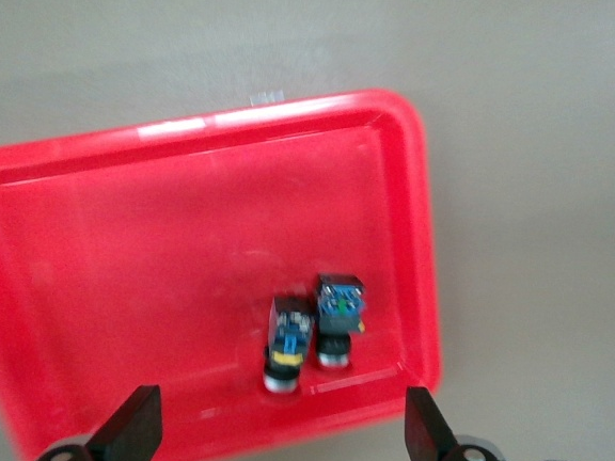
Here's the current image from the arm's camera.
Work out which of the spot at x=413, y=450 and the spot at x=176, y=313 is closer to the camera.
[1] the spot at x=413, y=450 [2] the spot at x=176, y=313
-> 1
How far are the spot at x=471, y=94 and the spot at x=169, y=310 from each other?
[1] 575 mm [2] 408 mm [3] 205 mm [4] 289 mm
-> 4
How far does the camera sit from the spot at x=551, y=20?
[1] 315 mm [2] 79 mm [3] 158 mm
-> 1
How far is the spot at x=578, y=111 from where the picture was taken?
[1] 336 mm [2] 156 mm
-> 1
